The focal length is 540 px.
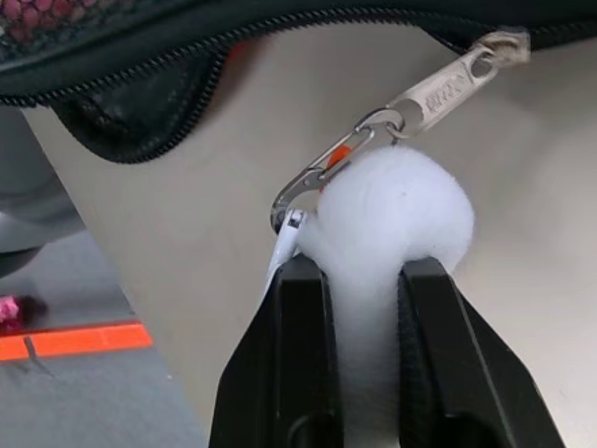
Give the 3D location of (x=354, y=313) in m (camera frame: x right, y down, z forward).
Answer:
(0.008, 0.014, 0.081)

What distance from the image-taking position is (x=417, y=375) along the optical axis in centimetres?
6.9

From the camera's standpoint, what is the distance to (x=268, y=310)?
0.075m

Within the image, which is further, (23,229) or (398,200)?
(23,229)

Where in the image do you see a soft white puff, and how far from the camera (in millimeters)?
(397, 219), 83 millimeters

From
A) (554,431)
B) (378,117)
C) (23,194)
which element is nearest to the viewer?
(554,431)

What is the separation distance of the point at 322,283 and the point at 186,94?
0.396 feet

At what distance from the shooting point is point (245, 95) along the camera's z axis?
0.178 meters

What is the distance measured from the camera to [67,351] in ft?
2.997

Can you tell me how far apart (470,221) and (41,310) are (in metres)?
1.007

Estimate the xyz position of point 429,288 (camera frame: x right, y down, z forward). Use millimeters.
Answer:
(19, 9, 76)

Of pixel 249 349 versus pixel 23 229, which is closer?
pixel 249 349

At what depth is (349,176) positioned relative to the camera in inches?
3.43

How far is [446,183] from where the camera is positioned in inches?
3.55

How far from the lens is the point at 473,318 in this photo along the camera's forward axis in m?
0.073

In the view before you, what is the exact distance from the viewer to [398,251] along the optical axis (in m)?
0.082
